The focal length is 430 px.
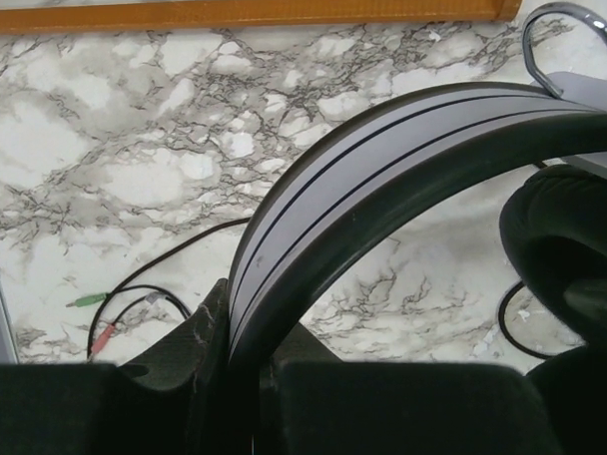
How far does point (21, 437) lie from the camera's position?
1.10 inches

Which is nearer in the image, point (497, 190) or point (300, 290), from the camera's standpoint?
point (300, 290)

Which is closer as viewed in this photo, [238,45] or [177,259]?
[238,45]

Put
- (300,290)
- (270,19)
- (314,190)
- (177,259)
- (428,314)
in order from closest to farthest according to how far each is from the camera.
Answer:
(300,290)
(314,190)
(270,19)
(428,314)
(177,259)

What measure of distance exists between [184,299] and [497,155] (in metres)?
0.353

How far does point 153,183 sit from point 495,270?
0.298 meters

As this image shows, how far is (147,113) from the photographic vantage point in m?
0.381

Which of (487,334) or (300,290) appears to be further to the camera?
(487,334)

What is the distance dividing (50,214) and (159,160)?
0.431ft

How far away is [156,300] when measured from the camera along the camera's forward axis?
0.397m

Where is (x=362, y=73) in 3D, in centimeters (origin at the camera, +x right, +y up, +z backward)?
(4.6, 12.2, -34.7)

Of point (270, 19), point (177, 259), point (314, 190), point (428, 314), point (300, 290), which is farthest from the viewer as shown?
point (177, 259)

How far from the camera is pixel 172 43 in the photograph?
1.219 feet

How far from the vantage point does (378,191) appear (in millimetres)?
81

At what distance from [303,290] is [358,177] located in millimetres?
30

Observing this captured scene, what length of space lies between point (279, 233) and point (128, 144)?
33.5 centimetres

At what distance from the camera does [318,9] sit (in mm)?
326

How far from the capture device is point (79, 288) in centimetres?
41.1

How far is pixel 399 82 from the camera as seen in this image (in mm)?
343

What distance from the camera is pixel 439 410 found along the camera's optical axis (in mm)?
32

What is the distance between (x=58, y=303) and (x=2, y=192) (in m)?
0.128

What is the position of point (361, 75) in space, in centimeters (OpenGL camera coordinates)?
(4.6, 12.0, -34.8)

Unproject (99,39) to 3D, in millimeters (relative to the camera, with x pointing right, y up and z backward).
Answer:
(-187, 173, -383)
